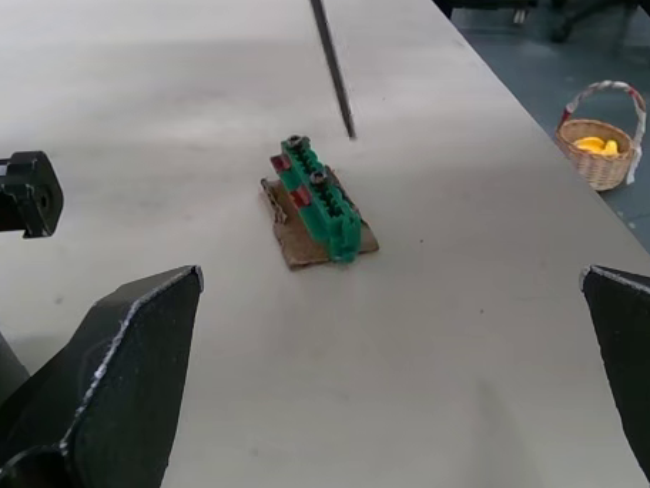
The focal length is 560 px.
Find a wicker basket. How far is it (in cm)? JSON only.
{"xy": [603, 171], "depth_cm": 127.6}
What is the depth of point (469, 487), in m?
0.11
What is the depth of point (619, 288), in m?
0.09
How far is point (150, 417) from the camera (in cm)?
7.6
